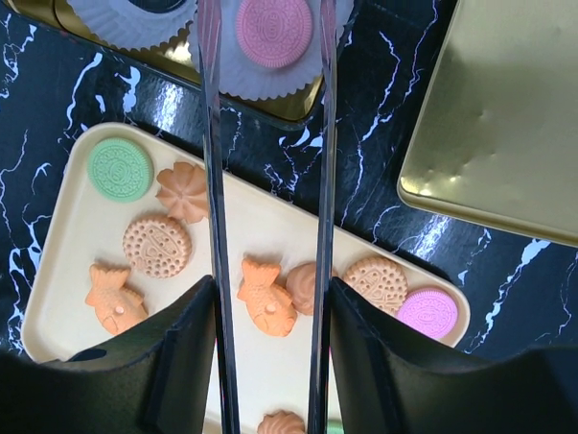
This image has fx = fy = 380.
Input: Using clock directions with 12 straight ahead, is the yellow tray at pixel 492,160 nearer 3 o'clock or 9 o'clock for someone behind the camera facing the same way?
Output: 3 o'clock.
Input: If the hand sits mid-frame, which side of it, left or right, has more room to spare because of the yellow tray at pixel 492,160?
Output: Left.
